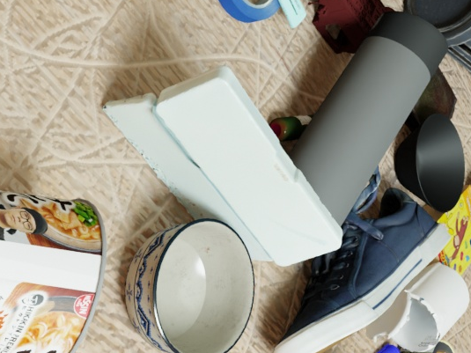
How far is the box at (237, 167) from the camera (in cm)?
67.0
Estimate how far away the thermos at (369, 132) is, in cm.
82.6
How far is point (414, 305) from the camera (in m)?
0.903
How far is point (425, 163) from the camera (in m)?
0.990
